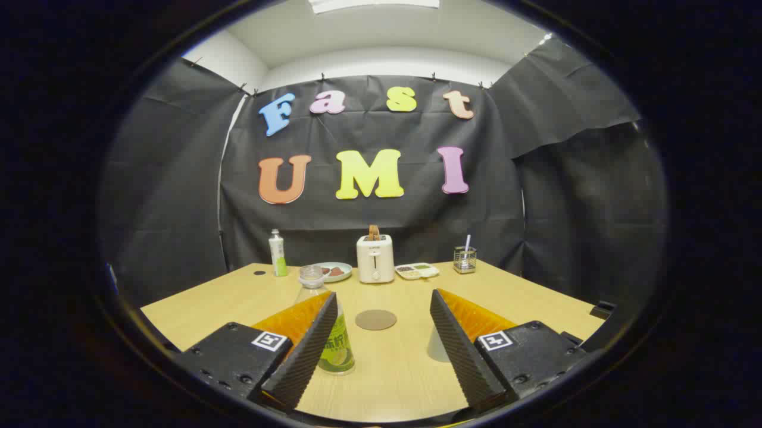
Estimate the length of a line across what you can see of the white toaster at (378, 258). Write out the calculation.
Real size ≈ 11.9 cm
Edge pixels: (357, 260), (393, 257)
Size in pixels = √((393 − 357)² + (260 − 257)²) = 36 px
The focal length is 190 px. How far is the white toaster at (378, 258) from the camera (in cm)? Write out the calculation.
Distance from the camera = focal length × real size ÷ size in pixels = 190 × 11.9 ÷ 36 = 62.8 cm
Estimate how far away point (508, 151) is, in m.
0.96
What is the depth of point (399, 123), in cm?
93.1
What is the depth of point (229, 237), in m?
0.79
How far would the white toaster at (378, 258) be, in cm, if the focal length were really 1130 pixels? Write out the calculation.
Distance from the camera = focal length × real size ÷ size in pixels = 1130 × 11.9 ÷ 36 = 373.5 cm
